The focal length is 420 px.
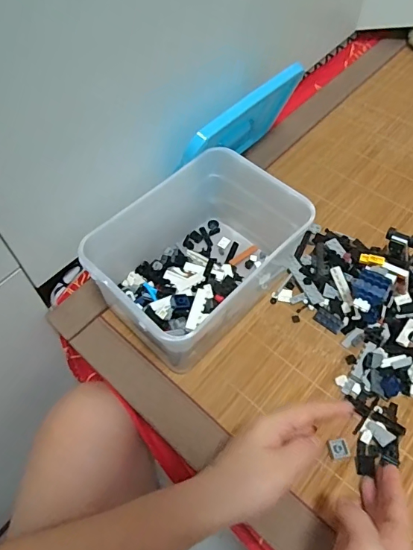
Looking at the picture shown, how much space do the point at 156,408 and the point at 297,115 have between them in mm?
515

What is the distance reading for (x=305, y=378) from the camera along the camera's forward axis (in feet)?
1.52

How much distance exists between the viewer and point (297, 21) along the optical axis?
24.28 inches

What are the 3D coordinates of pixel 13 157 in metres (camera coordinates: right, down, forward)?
(-0.188, -0.114, 0.399)

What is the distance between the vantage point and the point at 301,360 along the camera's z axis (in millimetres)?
477

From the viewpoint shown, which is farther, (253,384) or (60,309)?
(60,309)

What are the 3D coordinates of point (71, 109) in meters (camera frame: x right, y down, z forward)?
(-0.144, -0.177, 0.436)

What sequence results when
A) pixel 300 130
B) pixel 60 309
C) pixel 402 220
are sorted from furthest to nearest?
1. pixel 300 130
2. pixel 402 220
3. pixel 60 309

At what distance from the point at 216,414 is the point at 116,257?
208mm

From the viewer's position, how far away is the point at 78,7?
382 millimetres

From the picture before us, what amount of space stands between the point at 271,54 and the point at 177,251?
327 millimetres

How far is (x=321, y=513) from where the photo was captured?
39.3 cm

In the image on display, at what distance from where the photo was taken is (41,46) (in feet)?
1.21

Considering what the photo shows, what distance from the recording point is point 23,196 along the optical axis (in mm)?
435

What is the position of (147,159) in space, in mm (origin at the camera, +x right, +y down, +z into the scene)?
(-77, -149, 534)

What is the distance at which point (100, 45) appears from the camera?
424 mm

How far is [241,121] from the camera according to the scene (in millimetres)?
547

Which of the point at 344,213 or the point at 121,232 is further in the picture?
the point at 344,213

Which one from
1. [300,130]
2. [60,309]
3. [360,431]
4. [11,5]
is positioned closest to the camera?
[11,5]

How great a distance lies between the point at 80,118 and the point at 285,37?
35.1 centimetres

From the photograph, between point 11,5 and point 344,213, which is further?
point 344,213

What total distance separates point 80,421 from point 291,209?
0.32 m

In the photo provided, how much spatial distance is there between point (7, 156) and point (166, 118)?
0.21 metres
